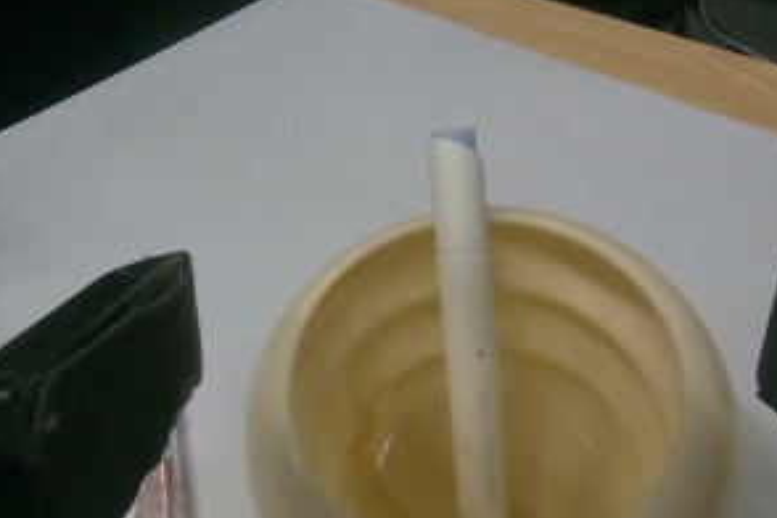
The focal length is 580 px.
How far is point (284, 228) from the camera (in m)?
0.290
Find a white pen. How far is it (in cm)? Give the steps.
Pixel: (469, 350)
Edge pixels: (446, 346), (496, 342)
Span in pixels = sqrt((496 - 446)**2 + (346 - 342)**2) = 50 px
Physical span ~ 1.1 cm
Distance from the camera = focal length * physical span / span in pixels = 580 * 1.1 / 50 = 12.8 cm
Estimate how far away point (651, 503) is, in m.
0.094
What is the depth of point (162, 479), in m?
0.201
